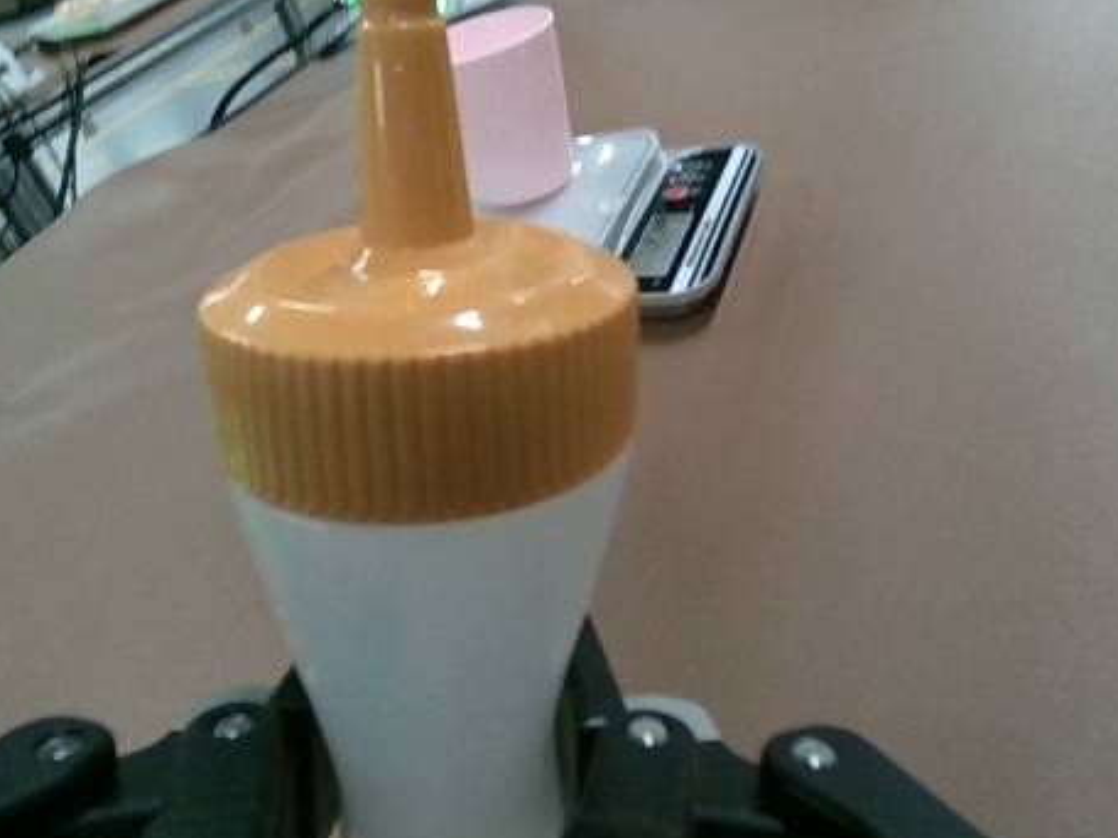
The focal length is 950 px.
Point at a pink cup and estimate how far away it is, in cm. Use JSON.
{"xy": [511, 96], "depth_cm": 44.7}
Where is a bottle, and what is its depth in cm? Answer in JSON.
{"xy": [422, 368], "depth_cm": 8.1}
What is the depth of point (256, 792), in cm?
10.3
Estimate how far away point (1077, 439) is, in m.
0.305
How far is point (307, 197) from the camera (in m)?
0.705
